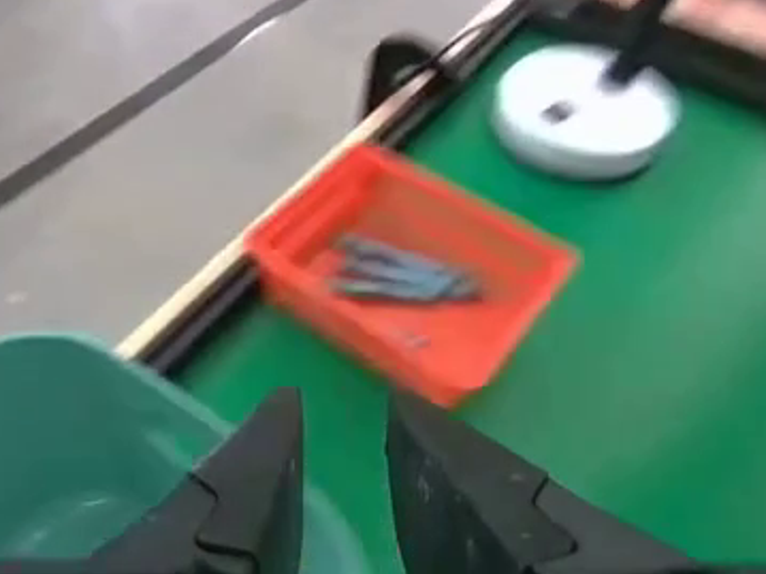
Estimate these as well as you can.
### Should the robot shift its gripper right or left to make more space between the gripper and the orange basket at pixel (374, 188)?
Left.

### In the image, is the teal bin at pixel (90, 438) up or down from the orange basket at pixel (374, 188)?
Down.

### Taking the teal bin at pixel (90, 438) as the fixed target, in which direction, right or left, must the orange basket at pixel (374, 188) travel within the frame?
Left.

